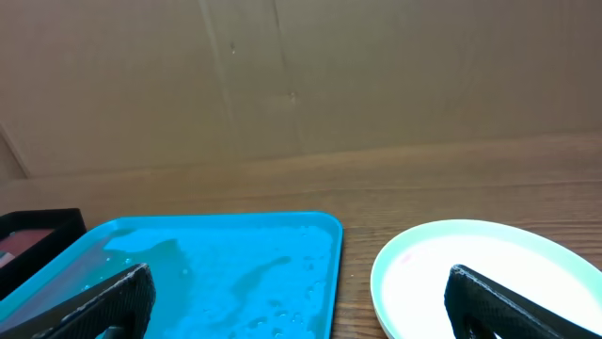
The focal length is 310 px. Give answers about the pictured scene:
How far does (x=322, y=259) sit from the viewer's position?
35.5cm

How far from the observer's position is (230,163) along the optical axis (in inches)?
27.26

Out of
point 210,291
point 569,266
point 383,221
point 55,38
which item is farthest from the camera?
point 55,38

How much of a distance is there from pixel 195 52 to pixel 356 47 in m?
0.32

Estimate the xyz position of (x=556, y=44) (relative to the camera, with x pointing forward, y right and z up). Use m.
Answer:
(0.475, 0.406, 0.194)

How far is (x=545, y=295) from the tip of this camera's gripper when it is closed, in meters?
0.28

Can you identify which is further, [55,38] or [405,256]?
[55,38]

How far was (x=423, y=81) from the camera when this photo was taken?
1.792ft

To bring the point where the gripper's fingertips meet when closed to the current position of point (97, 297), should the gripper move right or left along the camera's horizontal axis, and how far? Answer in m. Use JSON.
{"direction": "left", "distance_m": 0.047}

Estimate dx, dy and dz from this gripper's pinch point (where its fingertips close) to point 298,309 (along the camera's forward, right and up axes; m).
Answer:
(0.205, 0.001, -0.104)

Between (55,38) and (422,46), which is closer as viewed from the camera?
(422,46)

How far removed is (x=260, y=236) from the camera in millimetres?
419

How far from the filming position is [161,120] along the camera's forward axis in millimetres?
700

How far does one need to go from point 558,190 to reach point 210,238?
471 millimetres

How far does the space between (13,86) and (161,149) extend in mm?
409

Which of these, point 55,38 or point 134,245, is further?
point 55,38

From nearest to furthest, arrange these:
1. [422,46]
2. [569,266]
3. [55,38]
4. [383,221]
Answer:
[569,266] → [383,221] → [422,46] → [55,38]

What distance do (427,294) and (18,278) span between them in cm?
51.3

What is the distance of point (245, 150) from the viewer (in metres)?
0.69

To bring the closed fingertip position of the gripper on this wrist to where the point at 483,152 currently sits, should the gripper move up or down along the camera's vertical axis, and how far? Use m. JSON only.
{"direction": "up", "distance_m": 0.062}

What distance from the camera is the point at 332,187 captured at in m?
0.51

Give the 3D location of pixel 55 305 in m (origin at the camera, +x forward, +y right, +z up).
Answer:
(0.372, -0.299, -0.169)

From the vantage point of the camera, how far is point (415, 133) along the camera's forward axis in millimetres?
590

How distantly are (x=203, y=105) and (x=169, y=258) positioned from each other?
35.9 centimetres

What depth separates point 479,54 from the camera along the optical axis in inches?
19.93

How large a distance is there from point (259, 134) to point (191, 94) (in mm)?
169

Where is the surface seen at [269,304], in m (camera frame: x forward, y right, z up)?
(0.311, -0.029, -0.139)
